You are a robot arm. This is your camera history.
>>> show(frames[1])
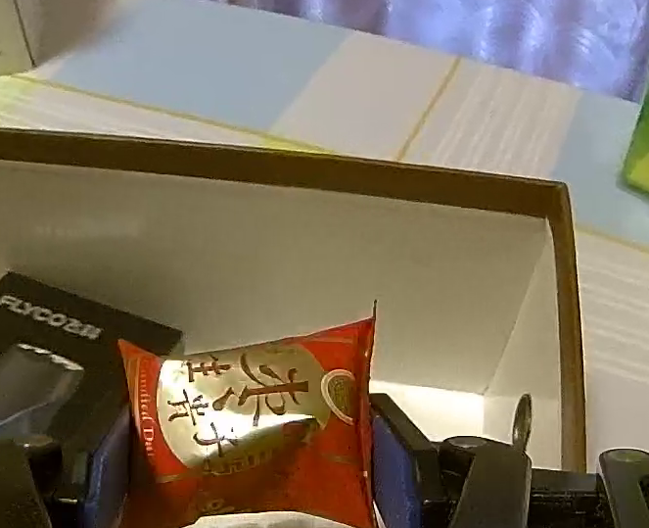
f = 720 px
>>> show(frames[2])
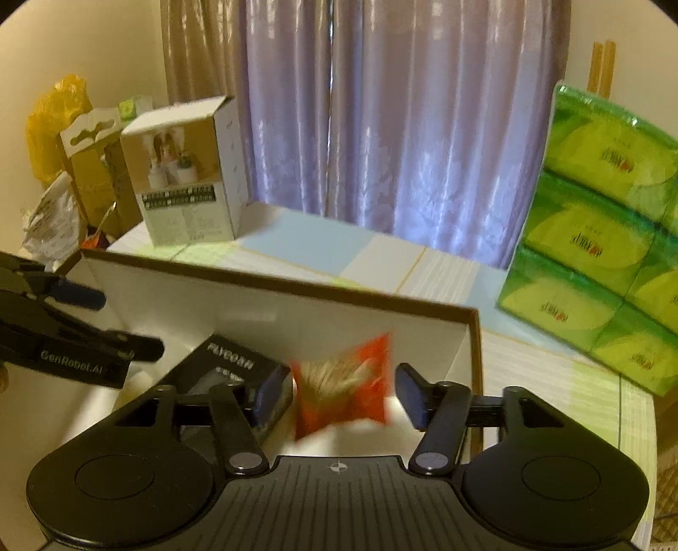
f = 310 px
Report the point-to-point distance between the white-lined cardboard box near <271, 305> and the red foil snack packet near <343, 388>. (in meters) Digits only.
0.098
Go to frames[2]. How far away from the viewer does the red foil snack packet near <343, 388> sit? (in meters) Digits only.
0.126
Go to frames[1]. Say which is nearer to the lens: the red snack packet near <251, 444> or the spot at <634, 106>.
red snack packet near <251, 444>
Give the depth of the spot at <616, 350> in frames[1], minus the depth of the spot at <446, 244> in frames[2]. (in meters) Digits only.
-0.993
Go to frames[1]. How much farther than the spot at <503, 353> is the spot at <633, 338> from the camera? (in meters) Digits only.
0.050
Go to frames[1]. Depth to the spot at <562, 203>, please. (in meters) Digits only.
0.191
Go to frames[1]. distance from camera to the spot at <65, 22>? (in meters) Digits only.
0.450
